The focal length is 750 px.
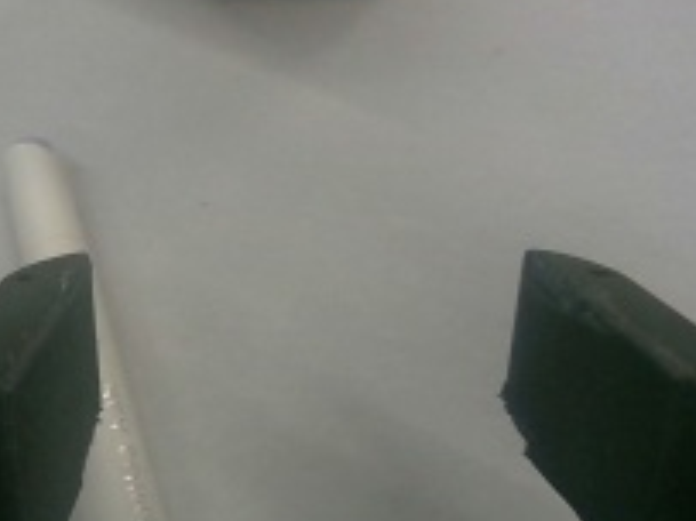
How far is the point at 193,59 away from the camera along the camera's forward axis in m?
0.181

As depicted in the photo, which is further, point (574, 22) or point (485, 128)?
point (574, 22)

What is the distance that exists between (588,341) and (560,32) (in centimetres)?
12.8

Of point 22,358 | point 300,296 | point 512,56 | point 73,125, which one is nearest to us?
point 22,358

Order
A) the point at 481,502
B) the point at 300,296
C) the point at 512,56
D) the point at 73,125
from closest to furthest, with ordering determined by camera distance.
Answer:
the point at 481,502, the point at 300,296, the point at 73,125, the point at 512,56

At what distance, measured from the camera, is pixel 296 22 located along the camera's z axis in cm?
19.1

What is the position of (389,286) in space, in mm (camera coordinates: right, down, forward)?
(8, 5, 148)

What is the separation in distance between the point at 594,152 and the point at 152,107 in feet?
0.325

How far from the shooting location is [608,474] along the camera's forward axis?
83 mm

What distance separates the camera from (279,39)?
18.7 centimetres

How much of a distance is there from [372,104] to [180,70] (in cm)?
4.7

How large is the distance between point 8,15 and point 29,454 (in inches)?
6.09

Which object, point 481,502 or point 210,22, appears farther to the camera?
point 210,22

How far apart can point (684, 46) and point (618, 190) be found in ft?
0.169

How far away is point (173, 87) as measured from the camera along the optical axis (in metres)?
0.175

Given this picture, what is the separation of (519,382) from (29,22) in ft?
0.509

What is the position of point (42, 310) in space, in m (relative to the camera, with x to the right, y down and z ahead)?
(-0.034, 0.006, 0.080)

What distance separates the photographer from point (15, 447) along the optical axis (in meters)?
0.065

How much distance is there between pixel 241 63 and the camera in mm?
181

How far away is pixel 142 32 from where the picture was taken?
186 mm

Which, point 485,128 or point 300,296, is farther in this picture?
point 485,128

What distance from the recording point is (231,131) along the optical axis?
0.168 m

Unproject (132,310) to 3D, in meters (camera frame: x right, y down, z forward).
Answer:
(-0.042, 0.010, 0.140)
